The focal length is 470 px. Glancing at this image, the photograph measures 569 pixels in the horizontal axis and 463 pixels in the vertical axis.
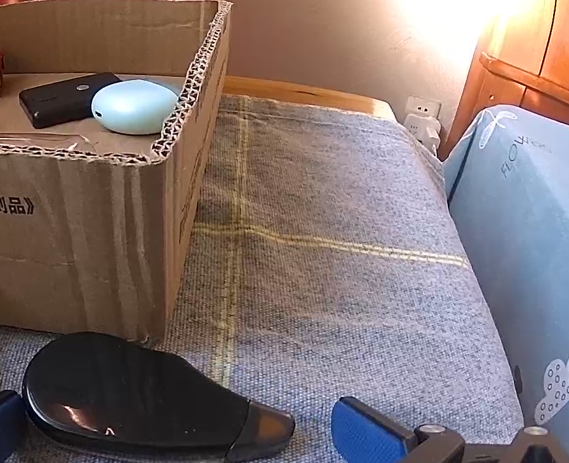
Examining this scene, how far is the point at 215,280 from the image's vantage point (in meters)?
0.195

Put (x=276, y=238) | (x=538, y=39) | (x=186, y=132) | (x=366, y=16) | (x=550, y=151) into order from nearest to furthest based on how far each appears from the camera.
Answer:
(x=186, y=132) → (x=276, y=238) → (x=550, y=151) → (x=538, y=39) → (x=366, y=16)

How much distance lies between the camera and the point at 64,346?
13.3 cm

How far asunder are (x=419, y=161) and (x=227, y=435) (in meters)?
0.247

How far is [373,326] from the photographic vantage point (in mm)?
189

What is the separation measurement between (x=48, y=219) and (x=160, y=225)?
0.031m

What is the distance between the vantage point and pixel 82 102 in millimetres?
256

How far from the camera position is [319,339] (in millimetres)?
179

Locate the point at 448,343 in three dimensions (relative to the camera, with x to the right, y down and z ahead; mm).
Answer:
(72, 45, 190)

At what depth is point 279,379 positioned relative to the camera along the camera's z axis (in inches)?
6.31

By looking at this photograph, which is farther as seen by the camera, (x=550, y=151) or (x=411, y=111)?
(x=411, y=111)

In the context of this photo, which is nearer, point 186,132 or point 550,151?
point 186,132

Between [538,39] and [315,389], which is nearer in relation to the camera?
[315,389]

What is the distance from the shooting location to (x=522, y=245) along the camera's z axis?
665 millimetres

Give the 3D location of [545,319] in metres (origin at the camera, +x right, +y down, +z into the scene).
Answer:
(0.366, 0.105, 0.573)

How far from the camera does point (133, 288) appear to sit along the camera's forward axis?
134mm

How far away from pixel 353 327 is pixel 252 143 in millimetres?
147

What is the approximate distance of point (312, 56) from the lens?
100.5cm

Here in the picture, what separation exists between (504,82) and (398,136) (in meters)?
0.651

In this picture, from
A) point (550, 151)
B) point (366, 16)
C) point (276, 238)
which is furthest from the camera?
point (366, 16)

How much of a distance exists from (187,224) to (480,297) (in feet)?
0.472

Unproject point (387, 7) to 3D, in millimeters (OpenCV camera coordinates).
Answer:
(244, -487, 943)

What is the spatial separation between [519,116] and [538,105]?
0.301ft
